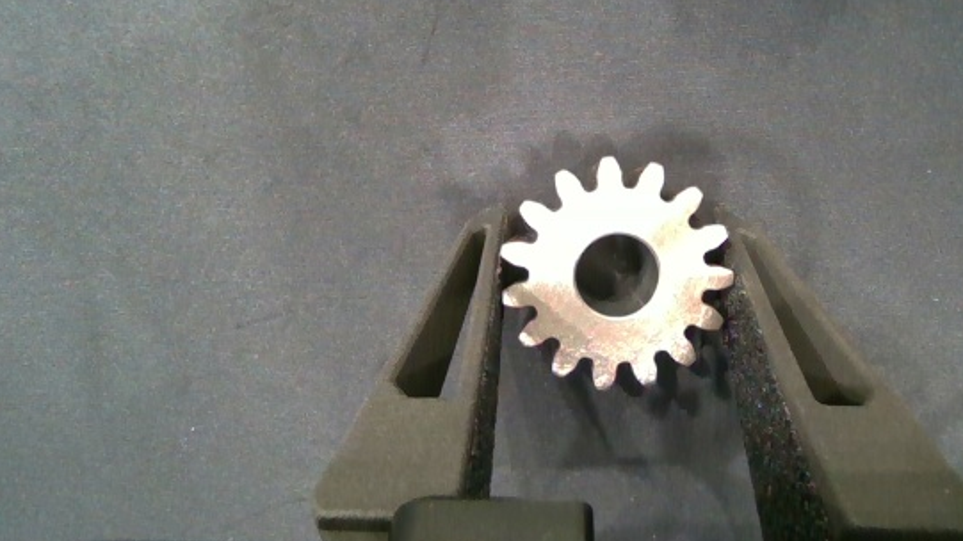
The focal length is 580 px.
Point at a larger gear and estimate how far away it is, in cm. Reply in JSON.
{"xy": [620, 273], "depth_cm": 12.8}
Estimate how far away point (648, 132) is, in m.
0.129
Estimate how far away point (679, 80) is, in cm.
12.8
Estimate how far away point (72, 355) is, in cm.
12.9
